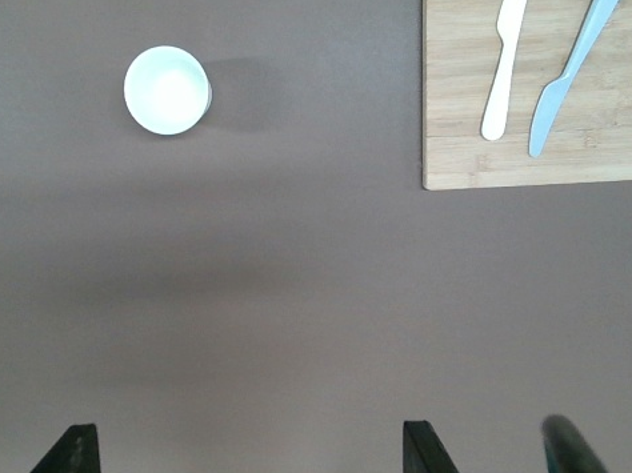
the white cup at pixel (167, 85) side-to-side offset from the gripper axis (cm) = left by 9.2
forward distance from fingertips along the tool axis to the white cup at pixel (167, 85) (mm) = 323
